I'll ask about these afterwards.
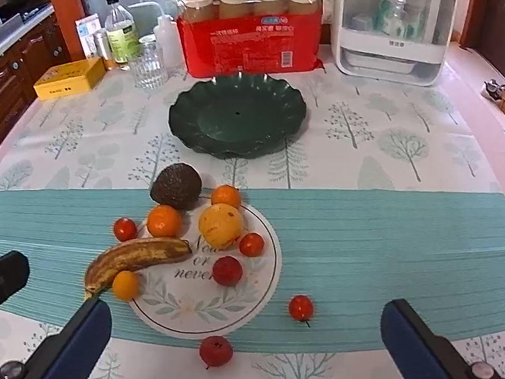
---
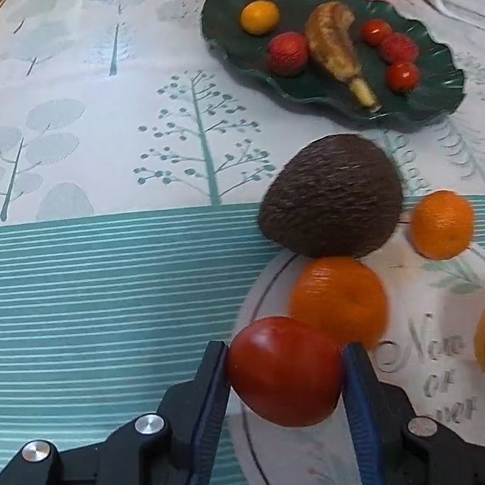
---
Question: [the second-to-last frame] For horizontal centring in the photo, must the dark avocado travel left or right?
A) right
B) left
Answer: A) right

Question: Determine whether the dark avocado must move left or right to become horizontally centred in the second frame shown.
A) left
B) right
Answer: A) left

